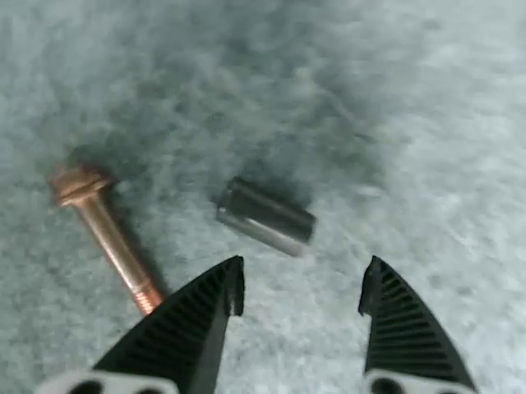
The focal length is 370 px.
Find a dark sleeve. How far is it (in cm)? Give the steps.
Pixel: (266, 218)
Endpoints: (221, 195), (311, 237)
Apparent span = sqrt((311 - 221)**2 + (237 - 195)**2) = 99 px
True span ~ 3.7 cm
Distance from the camera = focal length * true span / apparent span = 370 * 3.7 / 99 = 13.8 cm
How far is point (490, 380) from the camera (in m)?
0.175
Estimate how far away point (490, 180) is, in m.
0.164
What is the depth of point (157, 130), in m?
0.135
